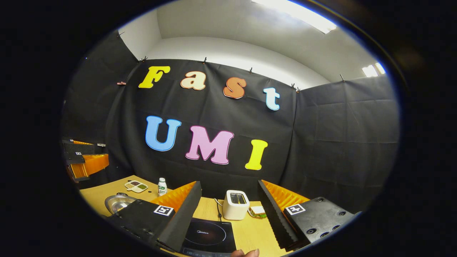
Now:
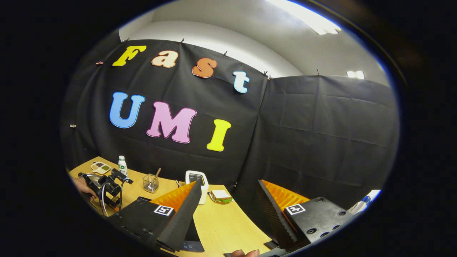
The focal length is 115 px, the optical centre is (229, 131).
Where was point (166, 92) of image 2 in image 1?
[202, 116]
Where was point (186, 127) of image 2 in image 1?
[225, 150]
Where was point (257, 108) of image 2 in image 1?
[291, 124]
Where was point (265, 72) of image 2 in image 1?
[292, 85]
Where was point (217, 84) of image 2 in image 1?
[250, 103]
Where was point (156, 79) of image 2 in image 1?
[188, 101]
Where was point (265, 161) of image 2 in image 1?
[303, 177]
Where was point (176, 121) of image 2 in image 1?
[214, 144]
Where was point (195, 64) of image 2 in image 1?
[225, 84]
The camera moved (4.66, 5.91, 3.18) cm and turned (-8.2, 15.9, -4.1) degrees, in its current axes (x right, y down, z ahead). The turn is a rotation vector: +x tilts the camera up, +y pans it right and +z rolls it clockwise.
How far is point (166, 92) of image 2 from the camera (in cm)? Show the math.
Match in image 1: (202, 116)
Lens distortion: too large to triangulate
Estimated depth: about 83.8 cm
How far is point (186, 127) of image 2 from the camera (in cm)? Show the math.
Match in image 1: (225, 150)
Lens distortion: small
Corrected for the turn = (225, 150) rotated by (8.2, -15.9, 4.1) degrees = (191, 132)
Disparity in x = 191 - 186 = 5 px, too small to triangulate
Estimated depth: about 91.6 cm
